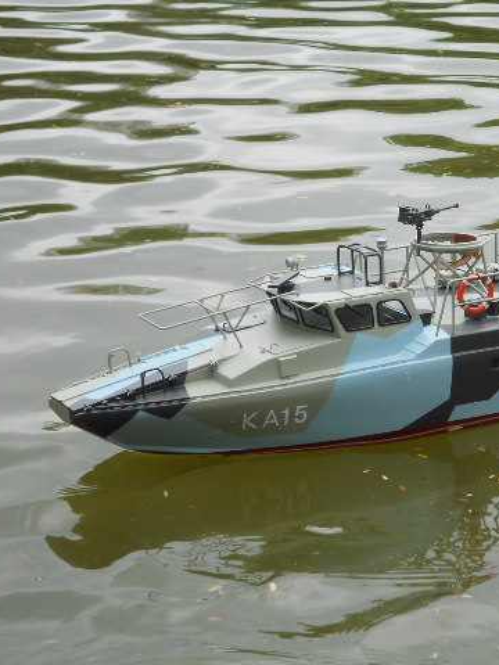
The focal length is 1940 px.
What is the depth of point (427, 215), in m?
2.934
